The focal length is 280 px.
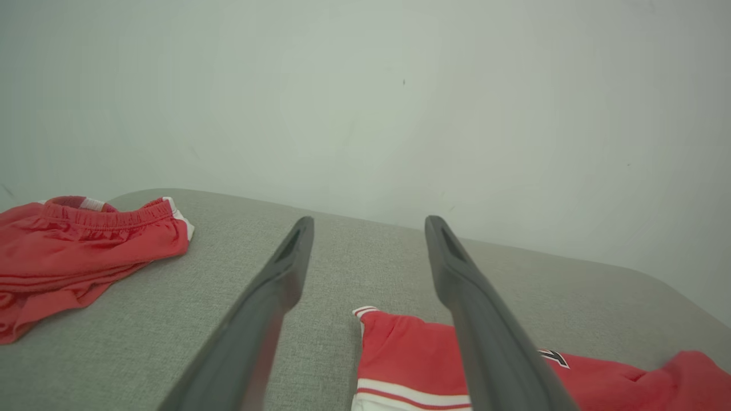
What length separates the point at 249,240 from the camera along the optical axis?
34.9 cm

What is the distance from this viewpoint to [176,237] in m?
0.296

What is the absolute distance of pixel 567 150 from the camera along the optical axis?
24.14 inches

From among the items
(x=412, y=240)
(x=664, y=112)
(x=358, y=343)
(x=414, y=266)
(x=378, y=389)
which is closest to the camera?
(x=378, y=389)

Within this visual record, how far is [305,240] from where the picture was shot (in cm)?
9.7

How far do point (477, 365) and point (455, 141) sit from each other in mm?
592

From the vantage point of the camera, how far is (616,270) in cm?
54.7

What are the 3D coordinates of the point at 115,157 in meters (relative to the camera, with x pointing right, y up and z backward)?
(-0.550, 0.131, -0.579)

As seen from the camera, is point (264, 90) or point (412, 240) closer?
point (412, 240)

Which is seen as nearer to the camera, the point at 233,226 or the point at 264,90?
the point at 233,226

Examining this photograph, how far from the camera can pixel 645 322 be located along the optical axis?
0.369 meters

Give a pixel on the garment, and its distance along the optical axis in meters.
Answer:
[410, 359], 0.218 meters

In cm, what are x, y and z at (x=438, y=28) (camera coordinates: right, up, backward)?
(13.9, 36.1, -51.6)

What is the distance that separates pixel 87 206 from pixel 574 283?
0.676 m

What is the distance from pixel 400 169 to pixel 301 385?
19.14 inches

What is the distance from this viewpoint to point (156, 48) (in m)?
0.507

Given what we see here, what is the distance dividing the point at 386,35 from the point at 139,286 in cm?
55.2

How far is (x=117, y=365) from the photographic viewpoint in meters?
0.189
